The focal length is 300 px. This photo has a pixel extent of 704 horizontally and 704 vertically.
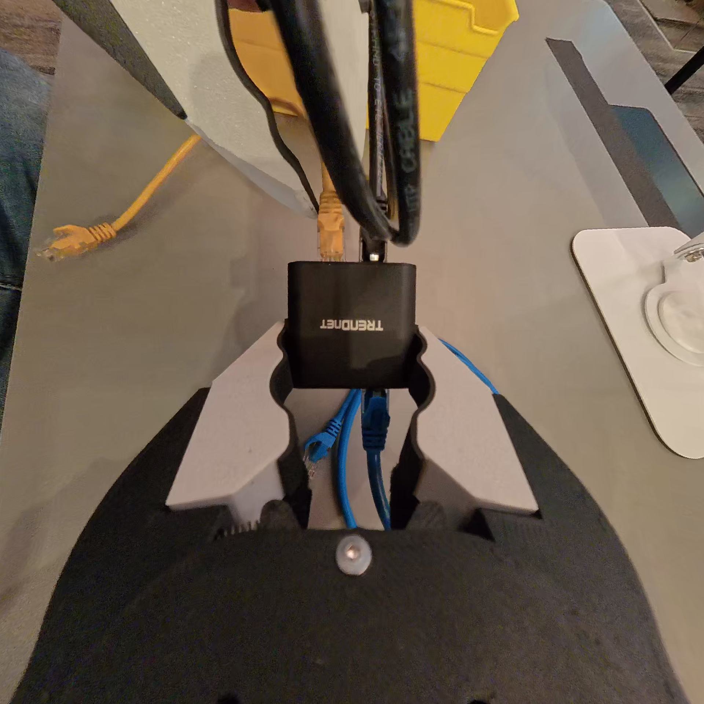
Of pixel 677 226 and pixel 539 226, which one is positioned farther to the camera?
pixel 677 226

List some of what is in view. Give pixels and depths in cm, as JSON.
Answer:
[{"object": "grey table", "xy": [514, 266], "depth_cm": 27.9}]

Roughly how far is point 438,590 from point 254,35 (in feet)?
1.12

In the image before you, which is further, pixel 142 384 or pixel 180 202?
pixel 180 202

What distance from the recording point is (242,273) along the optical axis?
226 mm

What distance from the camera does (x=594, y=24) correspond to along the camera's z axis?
467 millimetres

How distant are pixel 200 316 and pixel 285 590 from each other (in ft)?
0.66

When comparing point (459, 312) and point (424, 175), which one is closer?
point (459, 312)

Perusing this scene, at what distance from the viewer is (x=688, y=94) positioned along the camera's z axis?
75.66 inches

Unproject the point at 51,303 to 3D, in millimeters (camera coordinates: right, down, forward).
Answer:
(-197, -32, 194)

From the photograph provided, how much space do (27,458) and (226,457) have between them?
0.605 feet

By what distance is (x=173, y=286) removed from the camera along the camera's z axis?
0.699 feet

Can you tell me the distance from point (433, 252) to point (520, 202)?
128mm

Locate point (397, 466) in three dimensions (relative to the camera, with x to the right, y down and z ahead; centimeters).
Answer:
(3.1, 7.7, 19.8)

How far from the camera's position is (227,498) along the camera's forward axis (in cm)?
6.2

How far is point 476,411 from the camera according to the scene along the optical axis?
0.08 metres

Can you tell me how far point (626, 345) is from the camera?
0.27 m

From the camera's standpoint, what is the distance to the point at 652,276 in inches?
11.90
